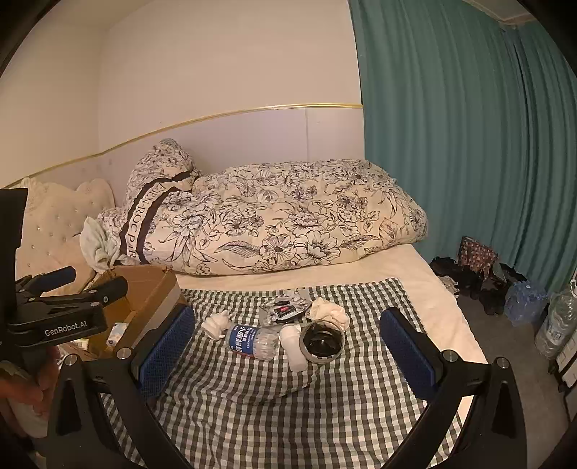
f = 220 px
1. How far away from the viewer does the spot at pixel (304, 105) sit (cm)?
110.5 centimetres.
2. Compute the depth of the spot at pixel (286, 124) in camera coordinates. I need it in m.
1.164 metres.
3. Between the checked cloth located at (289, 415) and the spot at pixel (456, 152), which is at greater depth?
The spot at pixel (456, 152).
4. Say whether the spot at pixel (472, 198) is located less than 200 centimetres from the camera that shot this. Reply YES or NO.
YES.
